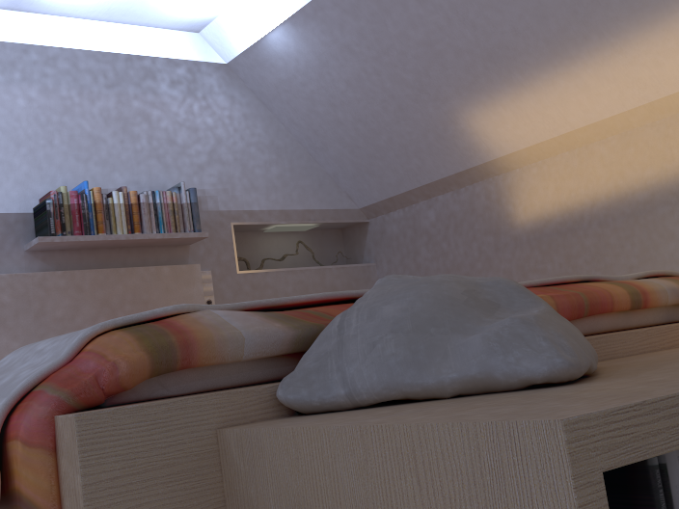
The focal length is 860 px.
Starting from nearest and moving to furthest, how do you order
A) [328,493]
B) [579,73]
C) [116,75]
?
[328,493] < [579,73] < [116,75]

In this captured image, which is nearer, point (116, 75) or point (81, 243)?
point (81, 243)

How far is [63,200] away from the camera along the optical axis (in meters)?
4.14

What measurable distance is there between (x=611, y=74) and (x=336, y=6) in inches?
54.8

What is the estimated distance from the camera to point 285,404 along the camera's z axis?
51.7 inches

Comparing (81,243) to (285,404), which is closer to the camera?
(285,404)

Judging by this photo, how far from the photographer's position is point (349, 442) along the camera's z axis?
1012 millimetres

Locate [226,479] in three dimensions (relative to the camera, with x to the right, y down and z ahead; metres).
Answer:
(-0.17, 0.33, 1.25)

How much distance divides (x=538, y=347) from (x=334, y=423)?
0.34 metres

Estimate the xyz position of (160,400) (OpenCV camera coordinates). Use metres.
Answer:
(-0.27, 0.22, 1.29)

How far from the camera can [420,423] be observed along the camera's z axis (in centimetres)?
91

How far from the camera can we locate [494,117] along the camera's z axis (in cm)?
435

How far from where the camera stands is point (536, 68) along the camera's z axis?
4.00 m

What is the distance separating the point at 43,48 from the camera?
4406 millimetres

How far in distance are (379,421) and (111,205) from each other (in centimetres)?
350

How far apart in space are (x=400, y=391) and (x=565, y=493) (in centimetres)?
51

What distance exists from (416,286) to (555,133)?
295cm

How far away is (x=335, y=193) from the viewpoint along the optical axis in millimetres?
5392

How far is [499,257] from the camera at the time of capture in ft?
15.3

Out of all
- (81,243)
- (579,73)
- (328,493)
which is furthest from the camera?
(81,243)

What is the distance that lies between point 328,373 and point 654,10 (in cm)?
279

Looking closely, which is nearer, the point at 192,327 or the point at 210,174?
the point at 192,327

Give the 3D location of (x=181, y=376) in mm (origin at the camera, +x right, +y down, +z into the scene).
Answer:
(-260, 201, 1397)
